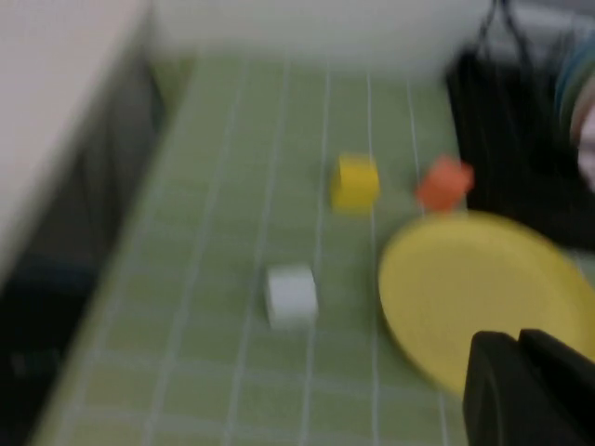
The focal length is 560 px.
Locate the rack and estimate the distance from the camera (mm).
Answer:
(493,139), 645 mm

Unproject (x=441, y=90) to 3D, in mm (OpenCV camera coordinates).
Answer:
(195, -186, 748)

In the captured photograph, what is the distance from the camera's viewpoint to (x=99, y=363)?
0.39 metres

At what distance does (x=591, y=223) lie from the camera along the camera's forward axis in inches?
21.62

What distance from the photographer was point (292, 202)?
54.3 cm

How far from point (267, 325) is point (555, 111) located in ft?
1.34

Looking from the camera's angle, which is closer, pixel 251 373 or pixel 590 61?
pixel 251 373

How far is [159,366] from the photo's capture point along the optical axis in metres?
0.40

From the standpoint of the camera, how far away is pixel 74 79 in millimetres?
561

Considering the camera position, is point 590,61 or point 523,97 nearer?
point 590,61

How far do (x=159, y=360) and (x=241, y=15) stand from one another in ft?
1.56

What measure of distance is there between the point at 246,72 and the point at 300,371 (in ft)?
1.37

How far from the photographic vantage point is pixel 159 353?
40.7 centimetres

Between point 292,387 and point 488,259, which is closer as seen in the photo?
point 292,387

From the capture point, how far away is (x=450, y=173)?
55.3cm

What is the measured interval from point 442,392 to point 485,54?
0.48m

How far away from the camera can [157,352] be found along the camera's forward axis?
0.41 metres

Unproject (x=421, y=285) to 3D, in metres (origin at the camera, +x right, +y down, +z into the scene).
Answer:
(0.110, 0.048, 0.486)
